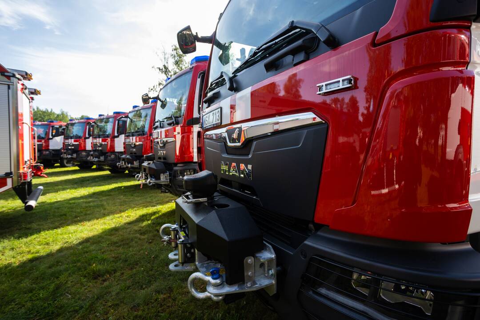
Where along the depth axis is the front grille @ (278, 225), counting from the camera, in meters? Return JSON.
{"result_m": 1.99}
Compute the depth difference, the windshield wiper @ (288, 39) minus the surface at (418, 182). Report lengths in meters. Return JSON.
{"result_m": 0.53}
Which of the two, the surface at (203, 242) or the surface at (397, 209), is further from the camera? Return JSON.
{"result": "surface at (203, 242)"}
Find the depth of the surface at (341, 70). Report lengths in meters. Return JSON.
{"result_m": 1.45}
